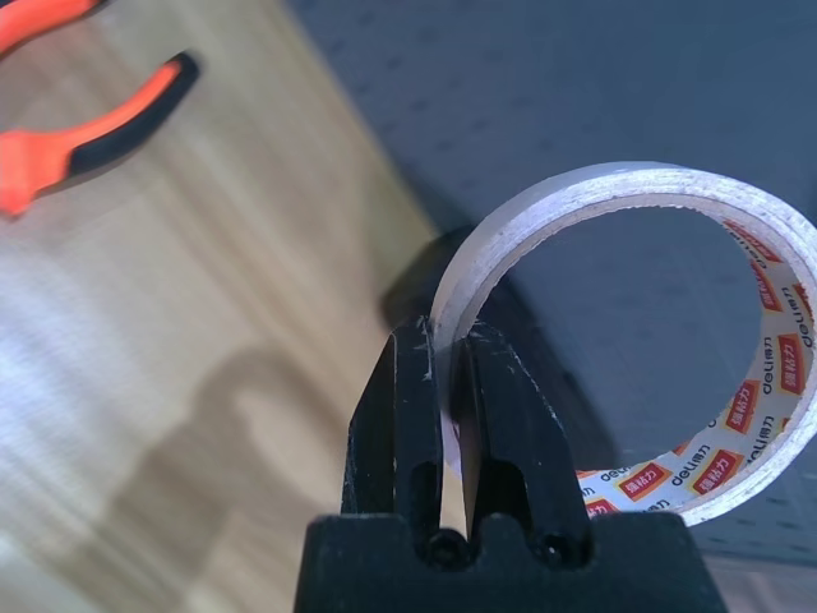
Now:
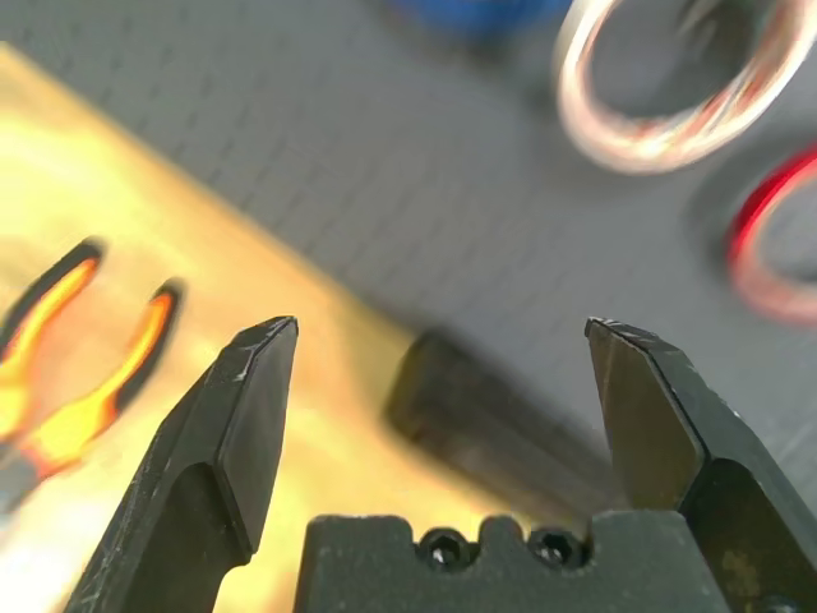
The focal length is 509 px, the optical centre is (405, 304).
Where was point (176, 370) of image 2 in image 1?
[166, 158]
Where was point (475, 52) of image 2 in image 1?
out of view
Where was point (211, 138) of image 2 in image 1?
out of view
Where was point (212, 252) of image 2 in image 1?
[252, 45]
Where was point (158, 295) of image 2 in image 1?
[172, 64]
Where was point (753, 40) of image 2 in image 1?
out of view
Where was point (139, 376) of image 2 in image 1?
[120, 142]
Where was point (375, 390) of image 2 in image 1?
[381, 268]
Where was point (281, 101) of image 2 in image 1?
out of view
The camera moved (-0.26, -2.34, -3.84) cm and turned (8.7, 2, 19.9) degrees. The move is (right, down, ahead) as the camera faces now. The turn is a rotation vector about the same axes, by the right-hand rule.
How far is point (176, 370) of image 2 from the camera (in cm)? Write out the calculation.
In image 1: (166, 158)
Lens distortion: small
With the camera's turn undone = (166, 158) rotated by (-8.7, -2, -19.9) degrees = (127, 327)
Shift in x = 127 - 176 = -49 px
Pixels from centre = 127 - 405 = -278 px
Depth = (focal length × move right - pixels from centre × move ahead) / shift = (509 × (-0.26) - (-278) × (-3.84)) / (-49) = (-132.34 - 1067.52) / (-49) = -1199.86 / (-49) = 24.5 cm
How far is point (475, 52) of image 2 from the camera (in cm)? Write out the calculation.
In image 1: out of view, so can't triangulate
Depth by eye ≈ 23.5 cm
